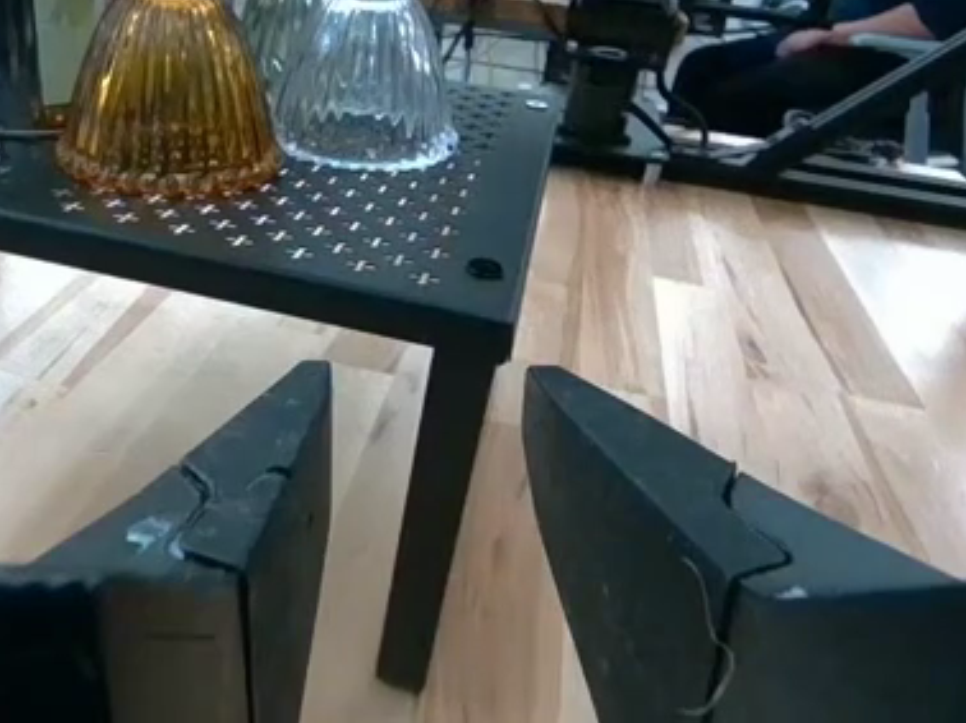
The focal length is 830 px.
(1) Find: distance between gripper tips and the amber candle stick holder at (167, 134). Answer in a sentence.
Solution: The separation between the fingertips and the amber candle stick holder at (167, 134) measures 15.0 centimeters.
